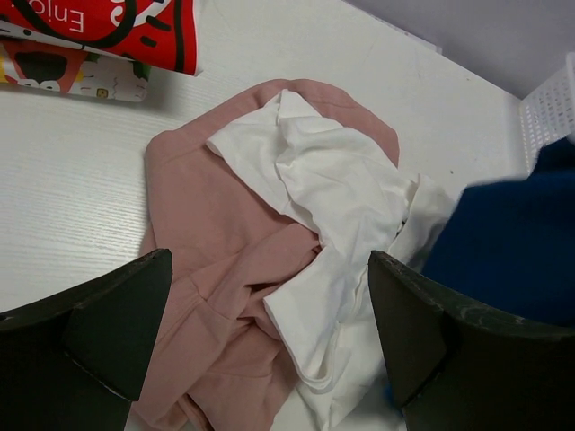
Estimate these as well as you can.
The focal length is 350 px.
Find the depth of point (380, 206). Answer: 15.1 inches
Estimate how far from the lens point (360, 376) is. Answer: 15.1 inches
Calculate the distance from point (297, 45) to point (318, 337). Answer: 14.2 inches
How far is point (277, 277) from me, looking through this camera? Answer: 11.2 inches
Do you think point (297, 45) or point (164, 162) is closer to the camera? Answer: Point (164, 162)
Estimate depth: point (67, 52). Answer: 11.2 inches
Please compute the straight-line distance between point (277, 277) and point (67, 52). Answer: 9.8 inches
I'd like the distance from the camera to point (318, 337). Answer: 11.0 inches
